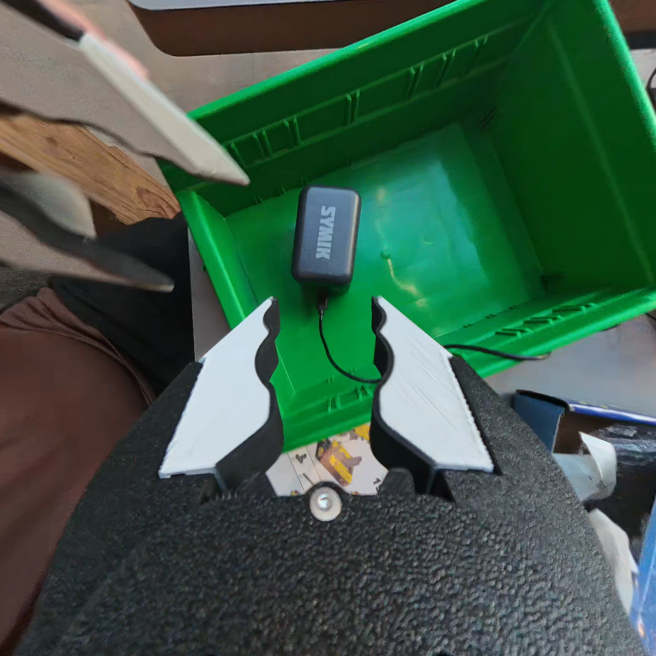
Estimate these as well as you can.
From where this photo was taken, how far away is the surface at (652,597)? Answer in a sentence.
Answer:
Seen from the camera, the surface at (652,597) lies at a depth of 5.1 inches.
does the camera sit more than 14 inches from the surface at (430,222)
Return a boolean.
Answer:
false
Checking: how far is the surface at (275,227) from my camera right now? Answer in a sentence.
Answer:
The range from the camera to the surface at (275,227) is 10.4 inches.
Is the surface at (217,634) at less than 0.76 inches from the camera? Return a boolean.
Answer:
false
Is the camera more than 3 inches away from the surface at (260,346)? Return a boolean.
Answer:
true
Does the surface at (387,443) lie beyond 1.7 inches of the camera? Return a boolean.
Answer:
true
